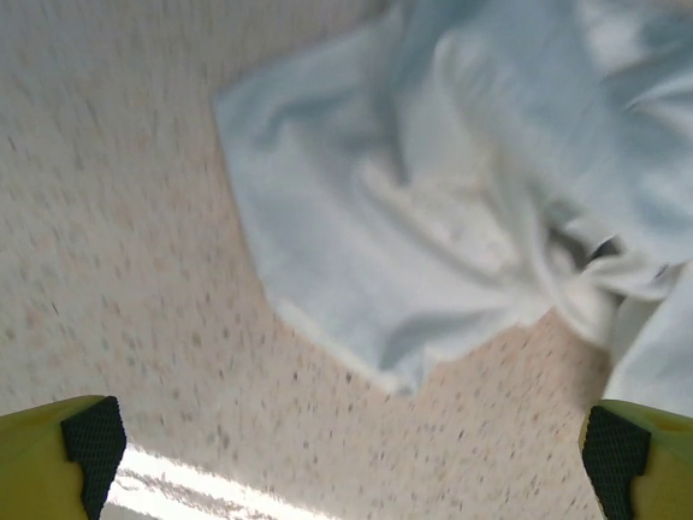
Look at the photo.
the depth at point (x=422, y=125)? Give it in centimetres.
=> 24.2
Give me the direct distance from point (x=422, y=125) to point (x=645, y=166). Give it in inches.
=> 4.0
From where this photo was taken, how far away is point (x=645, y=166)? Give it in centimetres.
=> 19.9
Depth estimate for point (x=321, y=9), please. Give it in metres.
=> 0.239
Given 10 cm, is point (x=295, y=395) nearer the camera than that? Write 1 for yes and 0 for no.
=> 0
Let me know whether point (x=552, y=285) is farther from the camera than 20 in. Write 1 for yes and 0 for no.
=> 0
